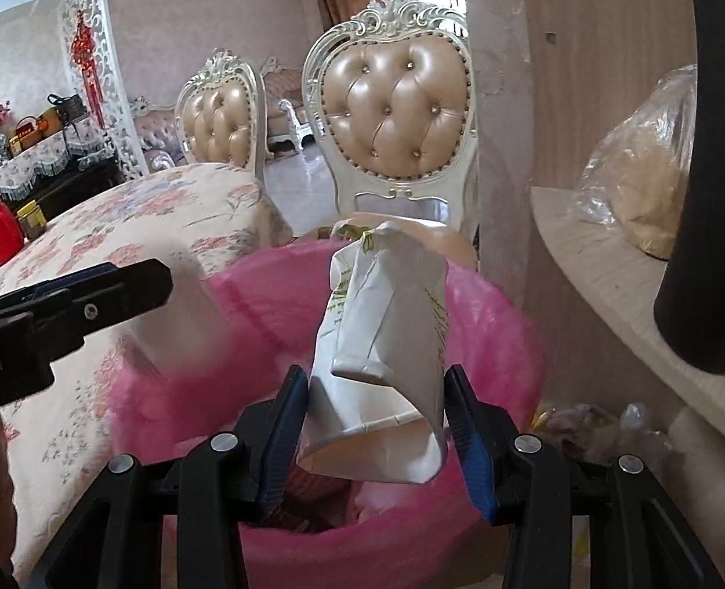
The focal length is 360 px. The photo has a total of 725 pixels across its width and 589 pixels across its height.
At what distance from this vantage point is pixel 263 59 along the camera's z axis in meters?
3.90

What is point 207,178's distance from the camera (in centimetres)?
63.4

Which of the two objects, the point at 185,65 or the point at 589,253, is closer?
the point at 589,253

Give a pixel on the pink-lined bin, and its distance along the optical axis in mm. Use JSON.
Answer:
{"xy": [326, 560], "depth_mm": 95}

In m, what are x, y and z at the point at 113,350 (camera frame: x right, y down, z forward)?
(-0.206, 0.047, 0.242)

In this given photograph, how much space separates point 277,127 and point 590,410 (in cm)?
405.2

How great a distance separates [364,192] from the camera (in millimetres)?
995

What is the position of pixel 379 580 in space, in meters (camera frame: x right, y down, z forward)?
(0.005, 0.112, 0.107)

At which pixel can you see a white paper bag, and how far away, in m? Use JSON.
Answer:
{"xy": [378, 346], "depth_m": 0.107}

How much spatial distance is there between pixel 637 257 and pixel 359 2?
5.76 metres

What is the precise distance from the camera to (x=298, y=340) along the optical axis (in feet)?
0.96

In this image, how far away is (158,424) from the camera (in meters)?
0.17

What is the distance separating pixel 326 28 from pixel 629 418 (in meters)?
6.01

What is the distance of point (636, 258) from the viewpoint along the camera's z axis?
0.588 ft

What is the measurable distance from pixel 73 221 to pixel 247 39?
4.28m

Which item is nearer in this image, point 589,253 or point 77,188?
point 589,253

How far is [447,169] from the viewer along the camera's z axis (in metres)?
0.83

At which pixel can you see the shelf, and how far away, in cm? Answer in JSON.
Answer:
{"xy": [633, 311], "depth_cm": 14.9}

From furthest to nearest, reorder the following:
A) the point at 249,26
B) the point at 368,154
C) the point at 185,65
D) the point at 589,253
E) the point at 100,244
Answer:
the point at 249,26 → the point at 185,65 → the point at 368,154 → the point at 100,244 → the point at 589,253

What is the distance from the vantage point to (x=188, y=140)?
52.12 inches
